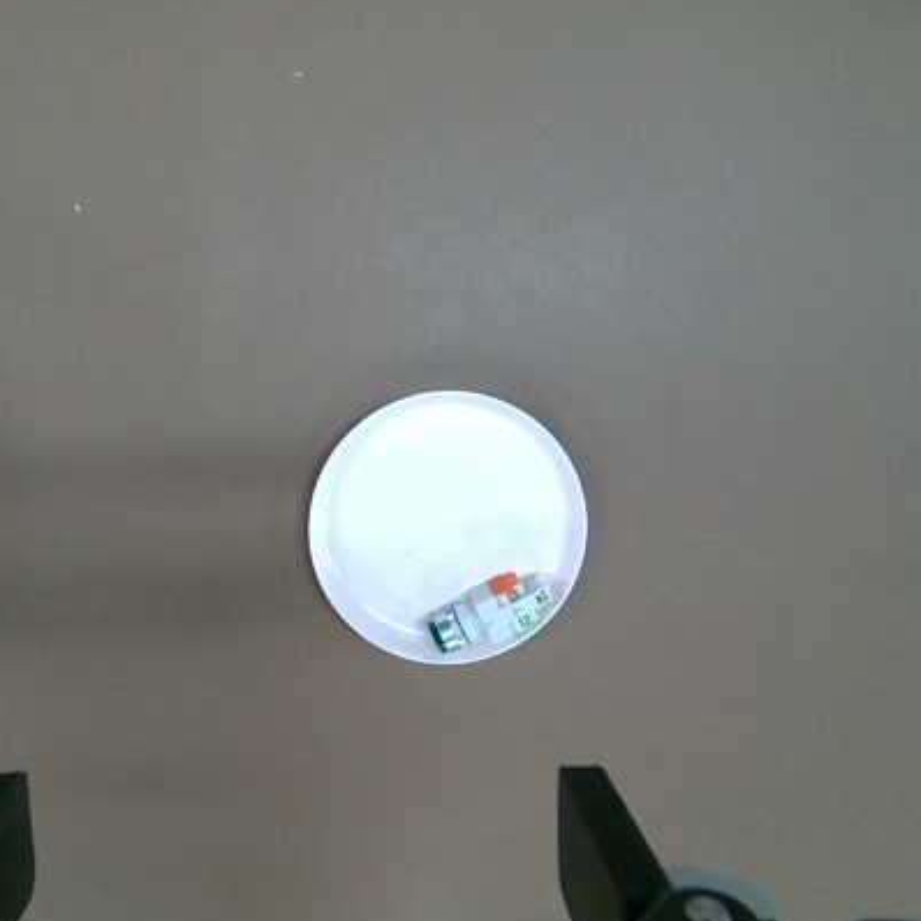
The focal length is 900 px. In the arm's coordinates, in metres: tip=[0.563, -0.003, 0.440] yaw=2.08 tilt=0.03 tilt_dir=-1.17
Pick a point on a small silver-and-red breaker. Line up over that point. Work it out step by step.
Small silver-and-red breaker: at (491, 612)
Going straight down, the gripper lands at: (352, 474)
Offset right in the image ≈ 0.090 m
Offset up in the image ≈ -0.086 m
Image right, in the arm's axes = (cos(yaw), sin(yaw)) = (cos(2.08), sin(2.08)) = (-0.487, 0.873)
Image up, in the arm's axes = (-sin(yaw), cos(yaw)) = (-0.873, -0.487)
Move = offset right × image right + offset up × image up = 0.090 × (-0.487, 0.873) + (-0.086) × (-0.873, -0.487) = (0.031, 0.120) m
Goal = tip + move = (0.563, -0.003) + (0.031, 0.120) = (0.594, 0.117) m
Length of the move = √(0.031² + 0.120²) = 0.124 m
Lined up before the move (within 0.02 m)? 0.124 ≥ 0.02, so no
